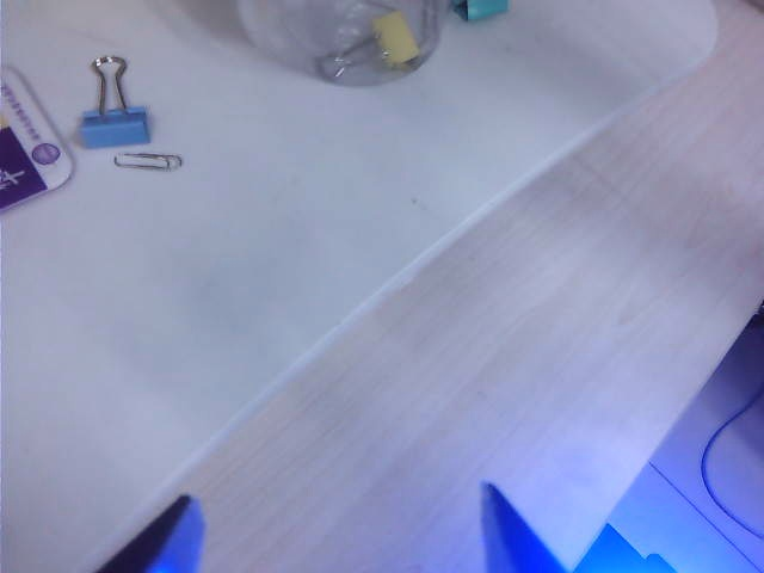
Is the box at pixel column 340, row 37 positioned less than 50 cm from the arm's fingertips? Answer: yes
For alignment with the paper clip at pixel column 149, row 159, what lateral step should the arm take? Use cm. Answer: 9.9 cm to the left
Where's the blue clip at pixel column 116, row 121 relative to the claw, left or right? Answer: left
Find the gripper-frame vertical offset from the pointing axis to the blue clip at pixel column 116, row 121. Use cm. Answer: 2.8 cm up
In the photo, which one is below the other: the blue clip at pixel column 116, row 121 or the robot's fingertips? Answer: the robot's fingertips
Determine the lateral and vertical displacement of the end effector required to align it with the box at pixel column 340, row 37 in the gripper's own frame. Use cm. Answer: 2.0 cm to the left and 5.6 cm up
